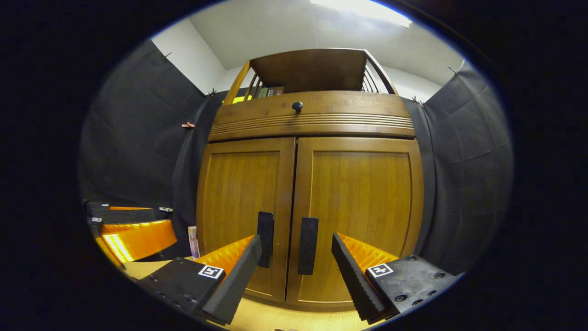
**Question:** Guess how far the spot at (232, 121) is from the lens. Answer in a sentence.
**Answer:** Seen from the camera, the spot at (232, 121) lies at a depth of 37.5 cm.

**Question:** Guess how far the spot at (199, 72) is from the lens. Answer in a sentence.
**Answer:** In camera coordinates, the spot at (199, 72) has a depth of 102.1 cm.

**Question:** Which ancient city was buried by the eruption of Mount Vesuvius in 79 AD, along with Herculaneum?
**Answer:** Pompeii

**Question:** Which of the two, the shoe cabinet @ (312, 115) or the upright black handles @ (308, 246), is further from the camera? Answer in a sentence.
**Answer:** Comparing the shoe cabinet @ (312, 115) with the upright black handles @ (308, 246), the object at greater depth is the shoe cabinet.

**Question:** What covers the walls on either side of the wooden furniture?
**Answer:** Dark fabric curtains

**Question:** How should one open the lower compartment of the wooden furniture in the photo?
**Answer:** Pull the doors outward by their handles.

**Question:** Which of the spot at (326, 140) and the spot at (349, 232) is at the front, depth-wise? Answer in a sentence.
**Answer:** Between the spot at (349, 232) and the spot at (326, 140), the nearer to the camera turns out to be the spot at (349, 232).

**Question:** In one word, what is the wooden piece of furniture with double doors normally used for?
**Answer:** Storage

